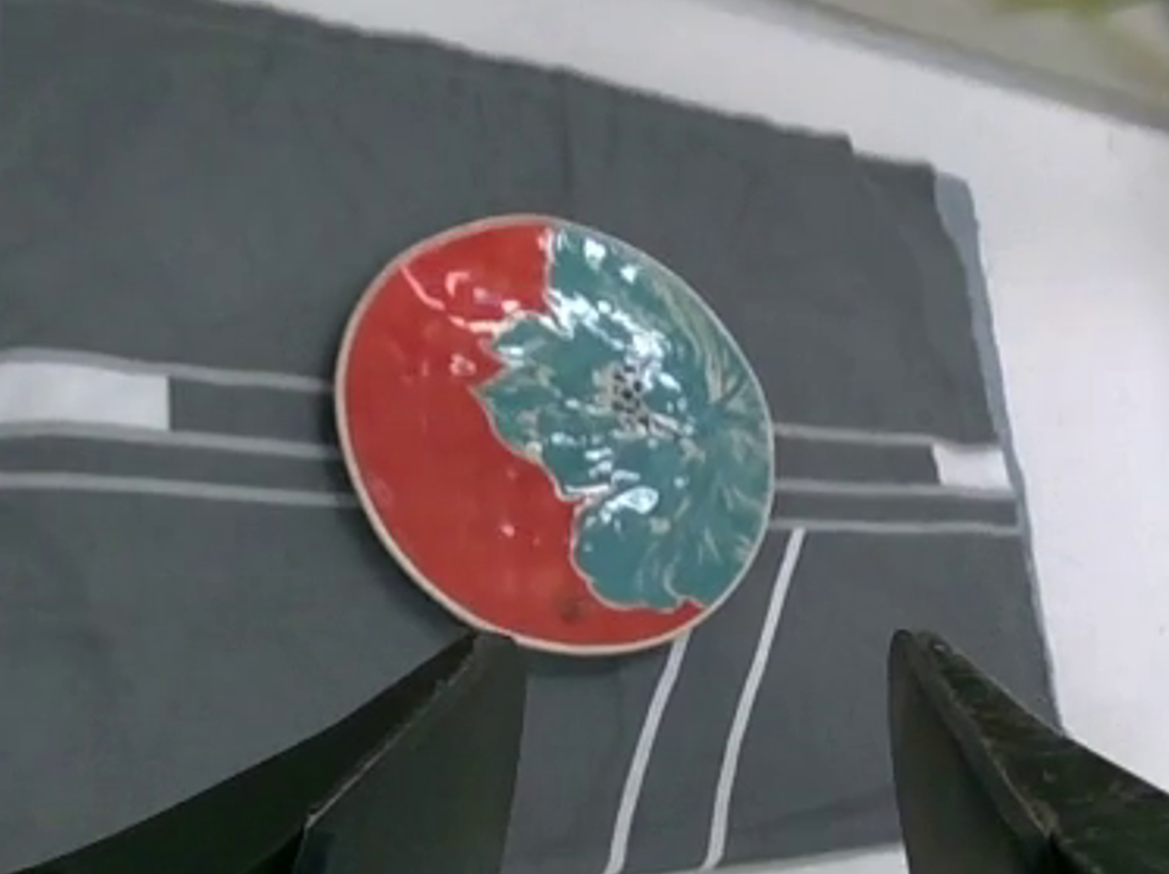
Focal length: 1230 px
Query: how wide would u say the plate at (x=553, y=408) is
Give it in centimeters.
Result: About 21.5 cm.
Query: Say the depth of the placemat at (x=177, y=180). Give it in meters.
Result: About 0.528 m.
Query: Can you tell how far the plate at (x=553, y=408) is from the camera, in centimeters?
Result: About 58.2 cm.
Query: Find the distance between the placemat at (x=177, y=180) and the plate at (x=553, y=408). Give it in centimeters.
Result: About 19.0 cm.
